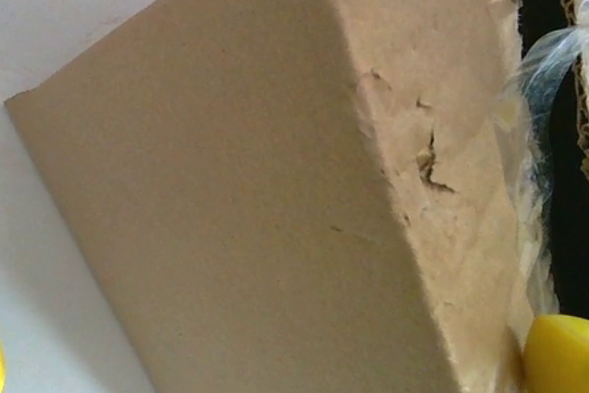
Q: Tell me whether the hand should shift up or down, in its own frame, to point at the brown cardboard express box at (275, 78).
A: up
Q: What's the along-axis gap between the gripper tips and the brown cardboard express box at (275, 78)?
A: 0.3 in
